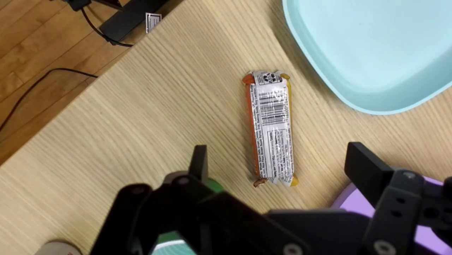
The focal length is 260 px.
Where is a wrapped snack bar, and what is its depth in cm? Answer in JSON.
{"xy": [274, 131], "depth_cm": 25.1}
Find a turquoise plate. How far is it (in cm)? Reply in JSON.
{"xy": [371, 46], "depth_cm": 25.2}
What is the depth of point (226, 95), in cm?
26.7
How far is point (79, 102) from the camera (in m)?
0.27
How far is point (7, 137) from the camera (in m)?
1.05
